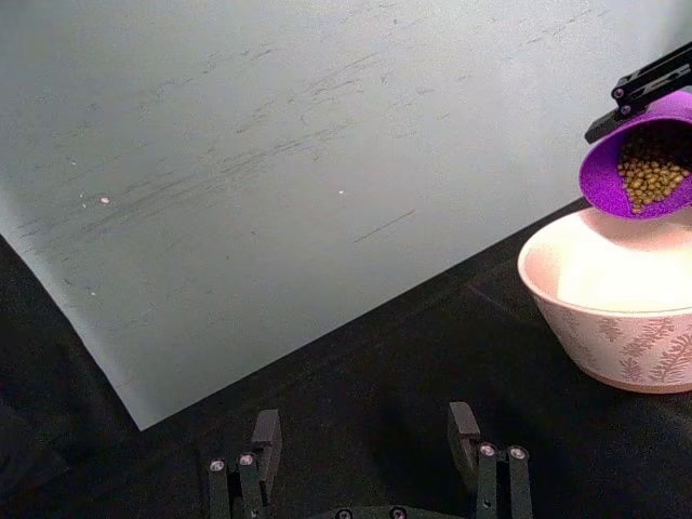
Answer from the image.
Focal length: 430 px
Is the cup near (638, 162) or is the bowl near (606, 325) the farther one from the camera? The cup
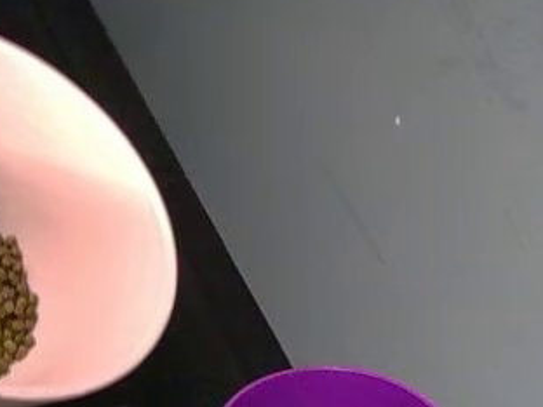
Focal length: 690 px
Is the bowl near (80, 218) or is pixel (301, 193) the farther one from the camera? Pixel (301, 193)
